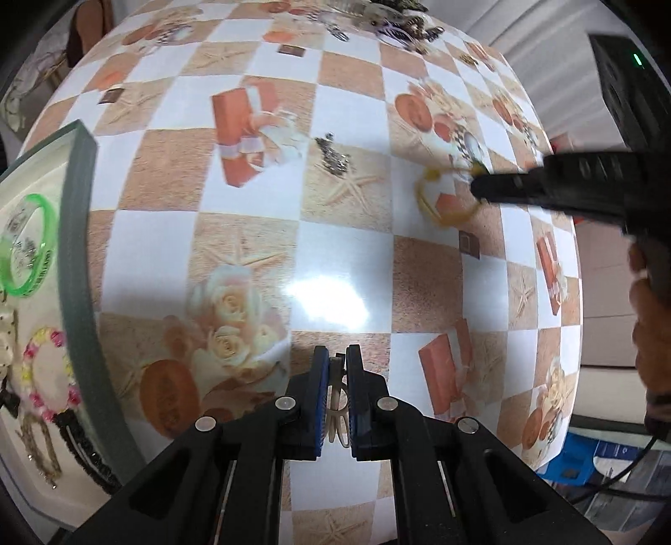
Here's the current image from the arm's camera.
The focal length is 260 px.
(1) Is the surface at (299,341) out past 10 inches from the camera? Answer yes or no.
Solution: No
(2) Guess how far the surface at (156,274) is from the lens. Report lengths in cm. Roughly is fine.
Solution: I'd estimate 12 centimeters.
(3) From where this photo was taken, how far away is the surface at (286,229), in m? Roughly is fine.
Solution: 0.15 meters from the camera.
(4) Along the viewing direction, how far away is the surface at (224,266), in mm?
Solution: I'd say 138 millimeters.
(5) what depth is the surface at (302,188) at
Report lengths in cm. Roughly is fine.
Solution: It's about 16 centimeters away.
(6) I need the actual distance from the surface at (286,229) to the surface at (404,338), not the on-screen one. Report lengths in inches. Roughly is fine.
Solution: The distance is about 4 inches.
